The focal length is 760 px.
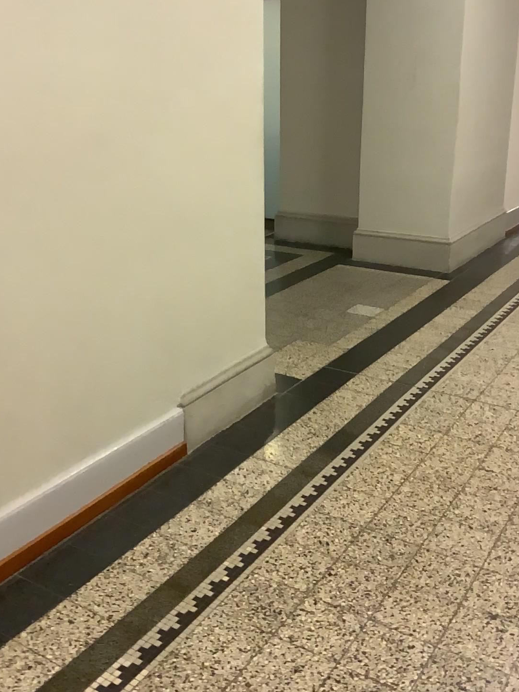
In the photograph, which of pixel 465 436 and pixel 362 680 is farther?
pixel 465 436

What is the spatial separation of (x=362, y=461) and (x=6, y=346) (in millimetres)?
1481

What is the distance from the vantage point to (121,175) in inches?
102

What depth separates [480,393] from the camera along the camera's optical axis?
12.1 feet

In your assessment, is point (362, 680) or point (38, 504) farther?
point (38, 504)

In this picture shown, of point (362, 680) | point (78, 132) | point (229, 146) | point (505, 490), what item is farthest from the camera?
point (229, 146)

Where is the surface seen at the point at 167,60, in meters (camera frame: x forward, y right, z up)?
(2.68, -0.33, 1.03)

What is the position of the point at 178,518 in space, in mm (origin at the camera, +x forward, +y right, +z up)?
(2726, -282, -606)

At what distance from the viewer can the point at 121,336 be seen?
2.76m

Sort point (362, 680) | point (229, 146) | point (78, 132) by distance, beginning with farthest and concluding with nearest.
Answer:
point (229, 146), point (78, 132), point (362, 680)

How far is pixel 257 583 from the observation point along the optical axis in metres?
2.40

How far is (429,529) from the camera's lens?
2.64 metres

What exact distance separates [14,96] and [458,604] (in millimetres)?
1966

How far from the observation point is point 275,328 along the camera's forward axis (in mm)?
4495

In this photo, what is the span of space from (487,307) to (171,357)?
254 cm

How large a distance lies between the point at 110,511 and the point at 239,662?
0.85 m

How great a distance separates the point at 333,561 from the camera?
2493mm

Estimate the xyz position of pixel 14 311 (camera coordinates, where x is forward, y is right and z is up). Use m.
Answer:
(2.32, -0.74, 0.11)

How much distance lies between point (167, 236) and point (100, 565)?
1.20m

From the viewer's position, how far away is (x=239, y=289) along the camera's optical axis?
343 centimetres

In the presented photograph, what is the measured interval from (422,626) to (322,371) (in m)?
1.85

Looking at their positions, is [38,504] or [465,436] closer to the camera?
[38,504]

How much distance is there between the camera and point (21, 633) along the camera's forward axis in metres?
2.19
